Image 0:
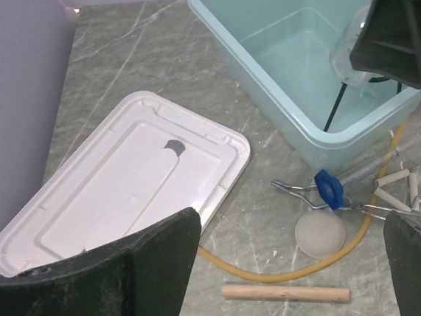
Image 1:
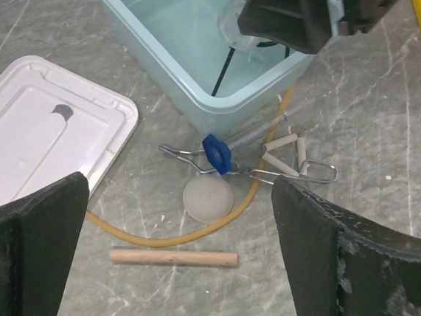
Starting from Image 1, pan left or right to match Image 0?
left

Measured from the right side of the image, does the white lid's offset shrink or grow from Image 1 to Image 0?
shrink

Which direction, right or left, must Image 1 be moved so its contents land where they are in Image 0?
right

